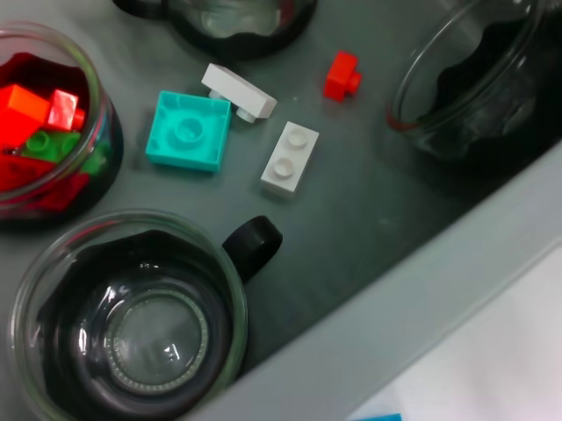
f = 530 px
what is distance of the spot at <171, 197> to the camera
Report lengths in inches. Roughly 9.2 in from the viewpoint.
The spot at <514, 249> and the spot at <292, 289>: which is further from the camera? The spot at <292, 289>, it's more distant.
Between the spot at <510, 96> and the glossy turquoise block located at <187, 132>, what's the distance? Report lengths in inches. Roughly 5.1 in in a straight line.
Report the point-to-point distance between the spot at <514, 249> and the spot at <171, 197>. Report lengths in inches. Estimated: 7.1 in.
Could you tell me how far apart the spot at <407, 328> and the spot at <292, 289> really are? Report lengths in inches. That's roughly 6.1 in.
